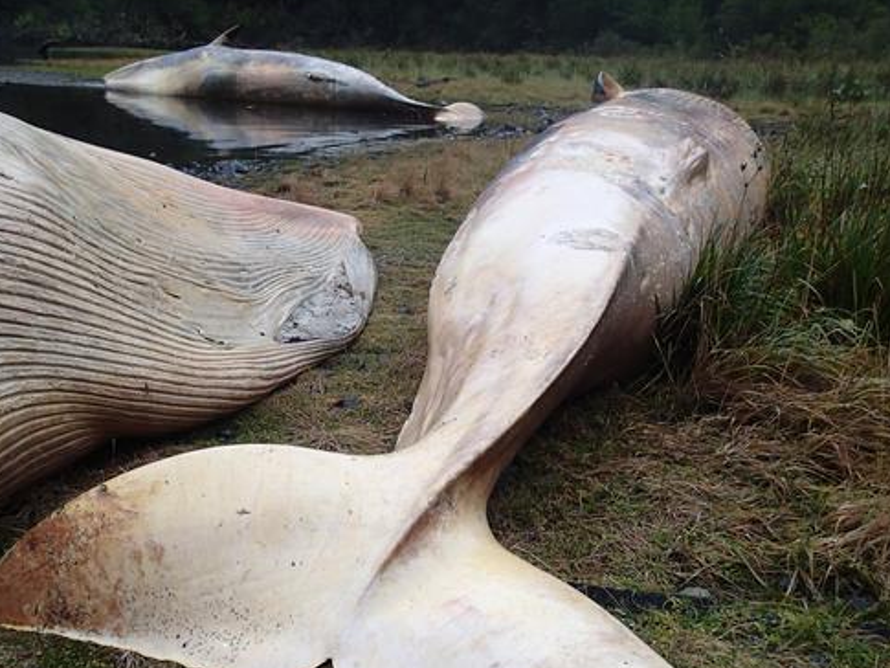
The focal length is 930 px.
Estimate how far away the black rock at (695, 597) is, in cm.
259.0
